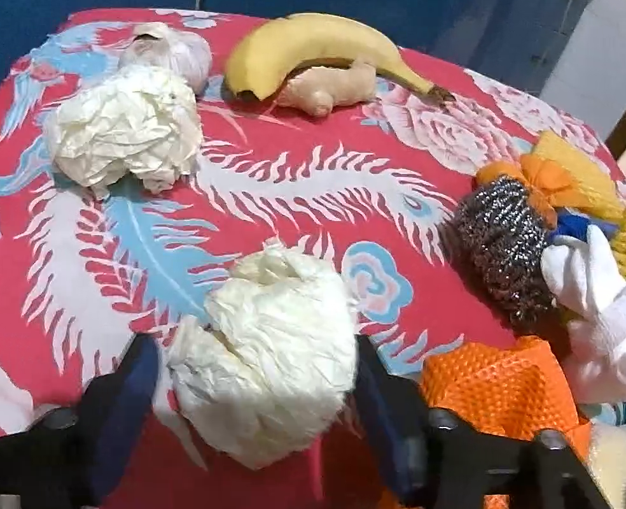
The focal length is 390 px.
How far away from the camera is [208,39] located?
252 mm

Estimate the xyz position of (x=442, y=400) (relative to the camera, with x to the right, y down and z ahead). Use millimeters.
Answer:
(39, 42, 106)

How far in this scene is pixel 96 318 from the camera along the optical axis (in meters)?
0.122

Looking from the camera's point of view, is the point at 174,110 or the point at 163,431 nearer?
the point at 163,431

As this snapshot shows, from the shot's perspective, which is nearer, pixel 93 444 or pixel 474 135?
pixel 93 444

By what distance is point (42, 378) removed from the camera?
0.104 m

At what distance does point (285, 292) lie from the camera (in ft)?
0.331

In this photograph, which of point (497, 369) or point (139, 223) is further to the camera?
point (139, 223)

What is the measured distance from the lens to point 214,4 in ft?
1.291

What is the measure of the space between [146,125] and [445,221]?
0.148 m

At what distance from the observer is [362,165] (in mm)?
202

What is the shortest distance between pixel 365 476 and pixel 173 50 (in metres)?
0.210

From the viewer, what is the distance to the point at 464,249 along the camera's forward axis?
0.610 ft

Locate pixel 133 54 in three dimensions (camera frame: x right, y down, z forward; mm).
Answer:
(-93, -108, 175)

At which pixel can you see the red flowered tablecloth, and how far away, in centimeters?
(11, 301), 11.4 centimeters

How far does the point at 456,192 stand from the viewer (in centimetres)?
21.0

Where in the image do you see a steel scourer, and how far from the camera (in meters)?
(500, 250), 0.151 meters

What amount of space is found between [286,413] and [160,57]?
178mm

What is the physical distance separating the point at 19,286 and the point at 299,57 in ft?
0.664

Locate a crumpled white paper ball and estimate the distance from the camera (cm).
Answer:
(278, 351), 9.2 cm
